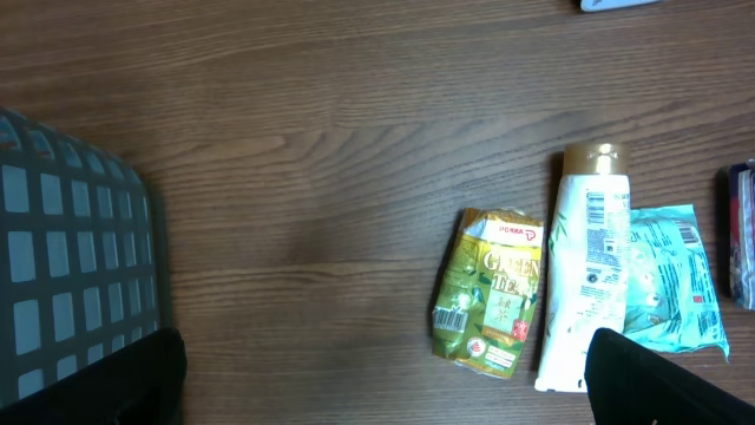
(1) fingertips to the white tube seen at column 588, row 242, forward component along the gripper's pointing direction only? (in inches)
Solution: About 7.8 inches.
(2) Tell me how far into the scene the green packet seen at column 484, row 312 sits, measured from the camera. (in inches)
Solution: I'd estimate 12.2 inches.
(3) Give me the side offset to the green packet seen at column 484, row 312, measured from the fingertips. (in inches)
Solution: Best guess: 3.4 inches right.
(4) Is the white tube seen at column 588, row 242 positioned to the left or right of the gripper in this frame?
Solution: Easy: right.
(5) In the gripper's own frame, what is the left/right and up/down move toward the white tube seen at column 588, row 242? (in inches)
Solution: It's 6.7 inches right and 3.3 inches down in the gripper's frame.
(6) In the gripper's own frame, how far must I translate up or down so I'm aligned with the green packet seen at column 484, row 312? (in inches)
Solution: Move 5.3 inches down.
